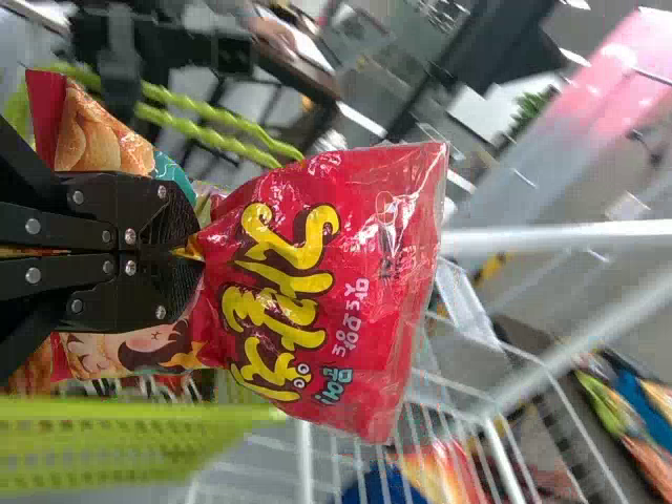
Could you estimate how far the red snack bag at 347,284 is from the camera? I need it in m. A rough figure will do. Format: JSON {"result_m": 0.18}
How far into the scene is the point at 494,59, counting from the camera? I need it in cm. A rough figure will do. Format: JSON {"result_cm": 160}
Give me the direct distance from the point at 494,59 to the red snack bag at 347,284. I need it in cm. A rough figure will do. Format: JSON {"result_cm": 172}
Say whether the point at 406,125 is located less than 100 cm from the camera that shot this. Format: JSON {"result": false}
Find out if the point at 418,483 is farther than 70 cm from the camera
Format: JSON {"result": false}
